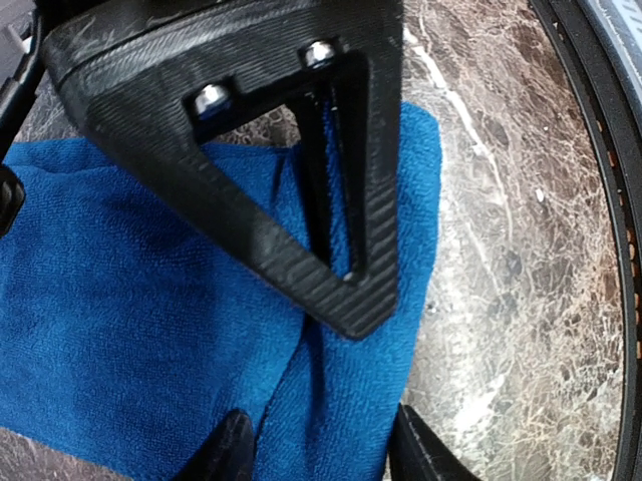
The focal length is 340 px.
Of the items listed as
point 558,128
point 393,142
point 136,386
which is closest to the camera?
point 393,142

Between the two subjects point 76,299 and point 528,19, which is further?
point 528,19

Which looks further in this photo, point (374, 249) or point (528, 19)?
point (528, 19)

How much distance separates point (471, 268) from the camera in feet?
0.386

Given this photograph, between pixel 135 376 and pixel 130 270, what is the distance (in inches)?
1.50

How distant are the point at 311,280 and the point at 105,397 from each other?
0.099 meters

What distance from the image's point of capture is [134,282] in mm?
109

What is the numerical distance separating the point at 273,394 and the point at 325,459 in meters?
0.027

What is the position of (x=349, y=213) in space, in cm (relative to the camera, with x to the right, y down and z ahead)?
(0.8, -0.6, 7.6)

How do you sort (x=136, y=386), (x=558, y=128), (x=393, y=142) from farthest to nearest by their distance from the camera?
(x=558, y=128) → (x=136, y=386) → (x=393, y=142)

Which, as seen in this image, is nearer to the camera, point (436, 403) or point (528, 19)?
point (436, 403)

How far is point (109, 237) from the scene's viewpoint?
11.0 centimetres

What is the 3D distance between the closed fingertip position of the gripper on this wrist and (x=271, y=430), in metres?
0.018

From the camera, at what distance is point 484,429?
0.352 ft

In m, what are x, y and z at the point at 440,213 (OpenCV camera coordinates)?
(0.048, -0.010, 0.121)

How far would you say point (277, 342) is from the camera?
4.08 inches

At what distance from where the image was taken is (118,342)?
0.349 ft

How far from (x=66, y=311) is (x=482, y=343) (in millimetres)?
158

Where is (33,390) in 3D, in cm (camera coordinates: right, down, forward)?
(-11.9, 6.3, 10.3)

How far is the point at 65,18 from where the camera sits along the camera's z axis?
0.130 ft

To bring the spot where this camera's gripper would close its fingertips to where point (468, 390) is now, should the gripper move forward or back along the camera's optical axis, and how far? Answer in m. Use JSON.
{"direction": "forward", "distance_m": 0.018}

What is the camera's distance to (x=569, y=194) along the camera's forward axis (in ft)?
0.392

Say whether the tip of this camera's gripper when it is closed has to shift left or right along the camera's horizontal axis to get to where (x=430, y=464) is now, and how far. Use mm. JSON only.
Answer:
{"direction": "right", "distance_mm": 22}

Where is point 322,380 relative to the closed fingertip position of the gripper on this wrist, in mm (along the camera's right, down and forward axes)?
(0, -14, 1)

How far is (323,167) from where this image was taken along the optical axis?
3.34 inches

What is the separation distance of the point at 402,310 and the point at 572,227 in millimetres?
95

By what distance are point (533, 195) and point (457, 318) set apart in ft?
0.197
